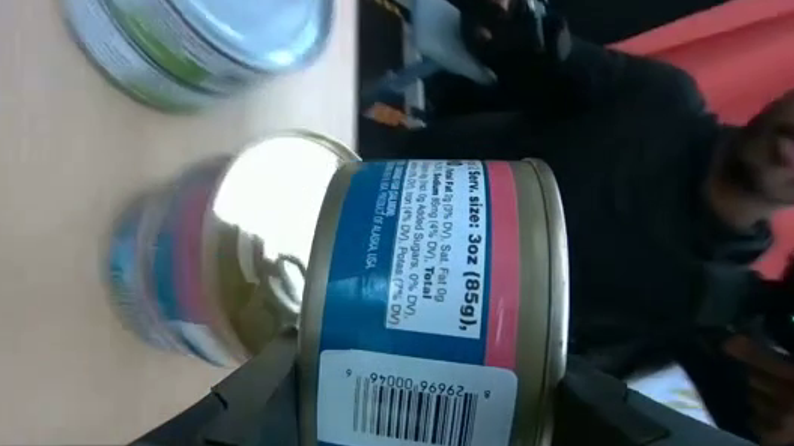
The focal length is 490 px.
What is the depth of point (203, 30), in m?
0.158
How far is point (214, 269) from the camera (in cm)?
14.2
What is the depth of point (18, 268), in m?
0.172
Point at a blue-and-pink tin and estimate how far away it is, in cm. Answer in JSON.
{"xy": [429, 343], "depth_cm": 8.1}
